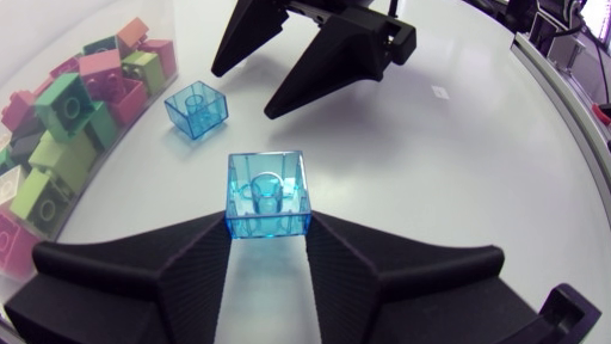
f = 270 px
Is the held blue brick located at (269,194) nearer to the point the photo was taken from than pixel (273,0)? Yes
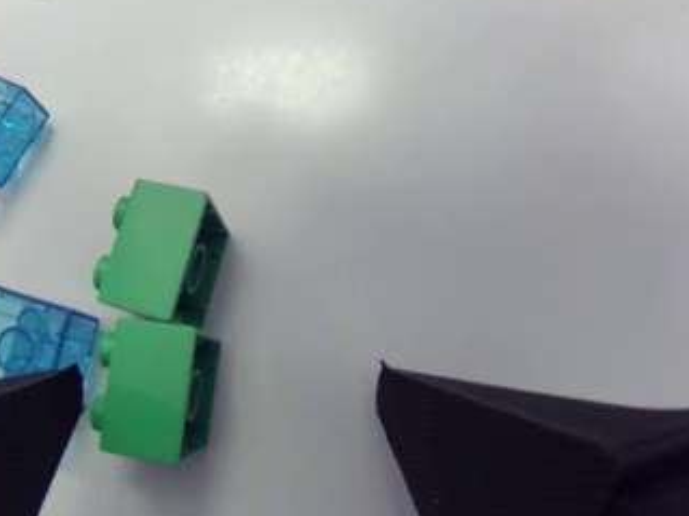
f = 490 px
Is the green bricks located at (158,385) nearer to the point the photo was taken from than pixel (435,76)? Yes
